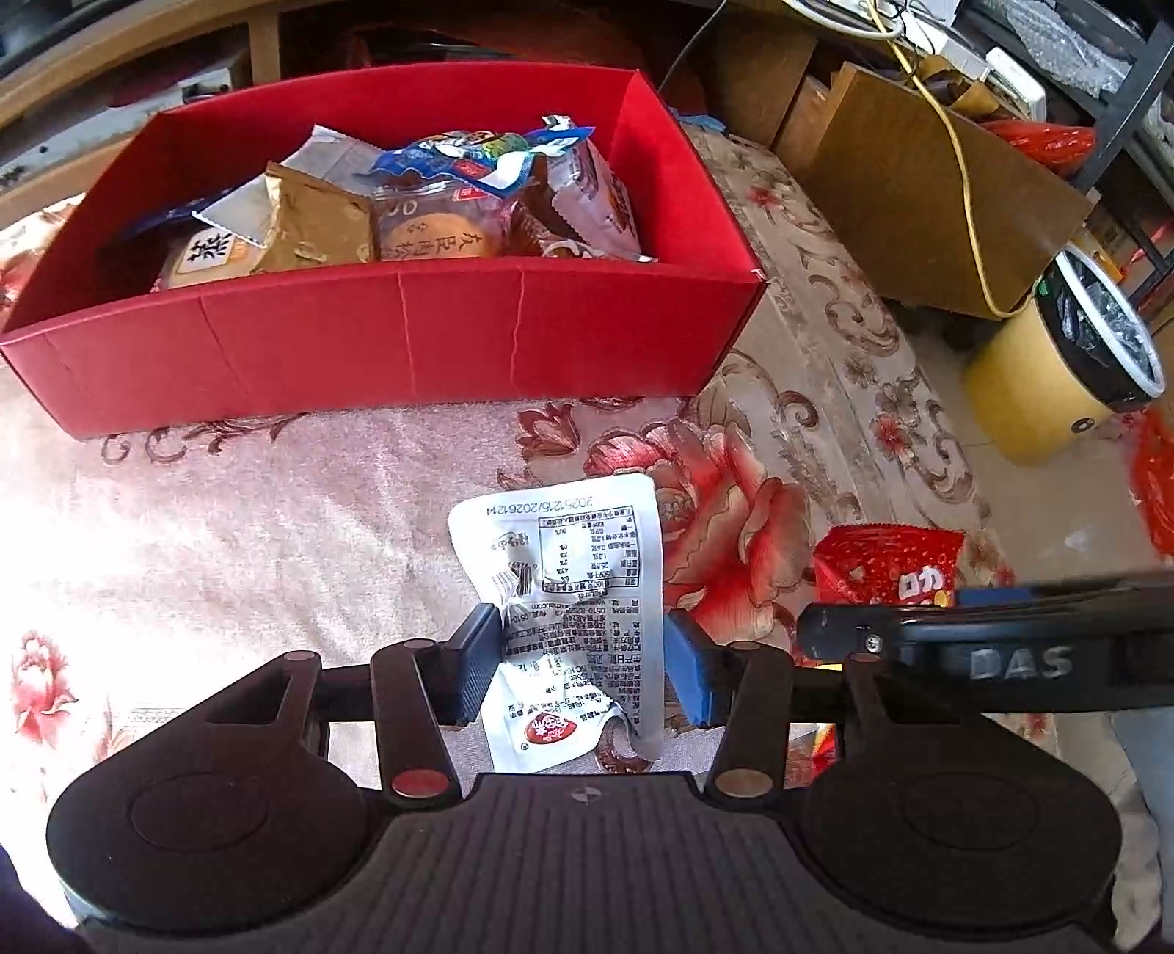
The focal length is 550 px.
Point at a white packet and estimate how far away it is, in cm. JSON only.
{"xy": [569, 558], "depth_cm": 15.7}
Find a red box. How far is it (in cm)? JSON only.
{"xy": [670, 306], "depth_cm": 16.8}
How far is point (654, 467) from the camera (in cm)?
20.6
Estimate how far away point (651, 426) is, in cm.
21.4
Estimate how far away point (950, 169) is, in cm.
34.8
